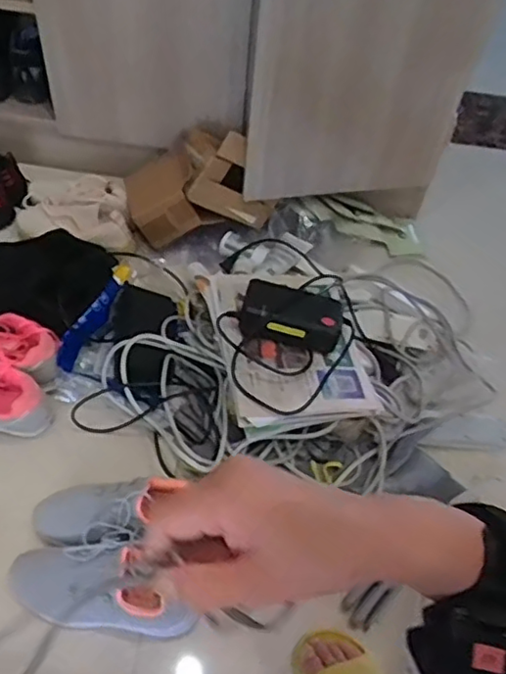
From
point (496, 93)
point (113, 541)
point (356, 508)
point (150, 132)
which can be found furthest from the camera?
point (496, 93)

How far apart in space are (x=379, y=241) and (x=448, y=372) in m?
0.357

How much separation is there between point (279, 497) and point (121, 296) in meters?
0.833

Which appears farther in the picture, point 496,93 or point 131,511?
point 496,93

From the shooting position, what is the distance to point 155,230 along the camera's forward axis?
1220mm

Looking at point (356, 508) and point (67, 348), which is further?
point (67, 348)

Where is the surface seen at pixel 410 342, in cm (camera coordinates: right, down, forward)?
(28.2, 1.0, 113.9)

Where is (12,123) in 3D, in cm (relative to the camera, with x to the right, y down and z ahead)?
(-51.5, -45.5, 134.3)

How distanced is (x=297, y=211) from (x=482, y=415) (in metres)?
0.531

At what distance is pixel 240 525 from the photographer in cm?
30.1

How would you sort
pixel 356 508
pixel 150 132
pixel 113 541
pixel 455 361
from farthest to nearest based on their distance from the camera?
pixel 150 132
pixel 455 361
pixel 113 541
pixel 356 508

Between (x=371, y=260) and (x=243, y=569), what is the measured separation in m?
1.053

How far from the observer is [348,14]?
3.459 ft

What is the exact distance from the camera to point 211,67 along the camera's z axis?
1.152m

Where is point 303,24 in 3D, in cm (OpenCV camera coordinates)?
(8.3, -51.0, 105.1)

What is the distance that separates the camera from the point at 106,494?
86.1 centimetres

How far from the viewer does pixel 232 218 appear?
1.232m

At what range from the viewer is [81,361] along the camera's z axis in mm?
1061

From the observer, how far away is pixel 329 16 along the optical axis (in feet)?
3.363

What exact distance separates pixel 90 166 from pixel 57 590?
3.081ft

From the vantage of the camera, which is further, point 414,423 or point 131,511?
point 414,423

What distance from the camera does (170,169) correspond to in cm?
114.9

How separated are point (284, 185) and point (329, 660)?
873 mm
